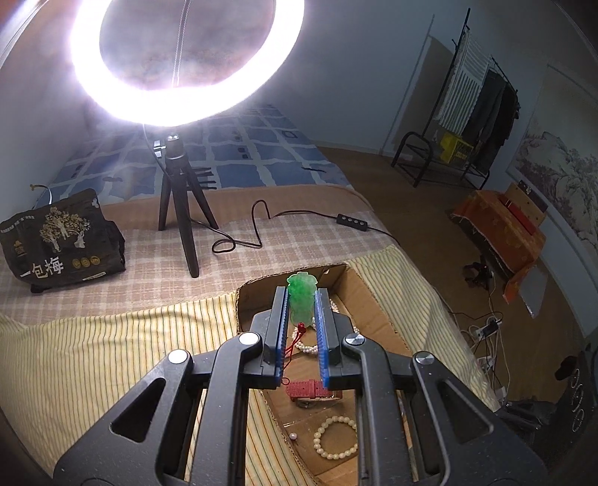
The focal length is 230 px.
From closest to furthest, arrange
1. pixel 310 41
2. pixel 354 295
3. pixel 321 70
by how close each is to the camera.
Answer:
1. pixel 354 295
2. pixel 310 41
3. pixel 321 70

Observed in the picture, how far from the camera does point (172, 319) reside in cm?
25.7

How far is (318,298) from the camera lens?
111mm

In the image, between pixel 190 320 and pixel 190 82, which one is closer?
pixel 190 82

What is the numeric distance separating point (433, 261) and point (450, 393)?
3.929 ft

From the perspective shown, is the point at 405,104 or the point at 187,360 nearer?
the point at 187,360

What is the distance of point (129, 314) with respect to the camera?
0.238 metres

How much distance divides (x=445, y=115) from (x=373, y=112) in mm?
624

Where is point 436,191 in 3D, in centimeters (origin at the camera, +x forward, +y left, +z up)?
(174.9, -120.4, 39.0)

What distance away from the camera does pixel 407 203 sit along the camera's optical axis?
142.6 centimetres

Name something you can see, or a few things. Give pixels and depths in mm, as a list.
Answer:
- green jade pendant (301, 299): 117 mm

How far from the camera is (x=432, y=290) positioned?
39.5cm

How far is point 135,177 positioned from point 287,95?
128.1cm

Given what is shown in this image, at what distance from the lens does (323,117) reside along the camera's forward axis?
1.615 metres

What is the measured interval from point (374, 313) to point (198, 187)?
314 millimetres

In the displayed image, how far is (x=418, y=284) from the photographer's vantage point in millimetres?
402

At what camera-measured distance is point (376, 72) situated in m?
1.414

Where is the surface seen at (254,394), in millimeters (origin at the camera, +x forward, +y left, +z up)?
(221, 52, -187)
